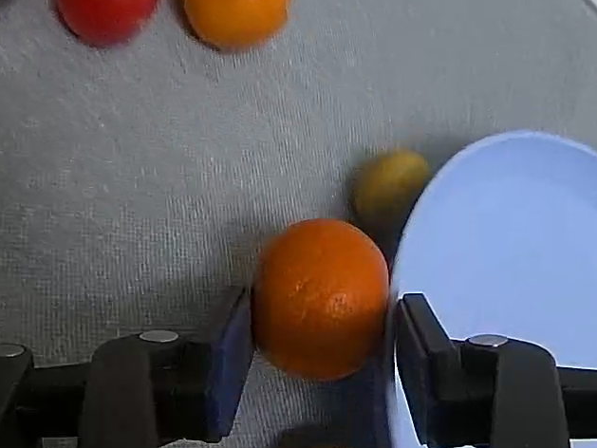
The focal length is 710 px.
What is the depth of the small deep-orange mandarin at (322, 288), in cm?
14.1
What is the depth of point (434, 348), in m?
0.106
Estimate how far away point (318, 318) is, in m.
0.131
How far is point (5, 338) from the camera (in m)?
0.145
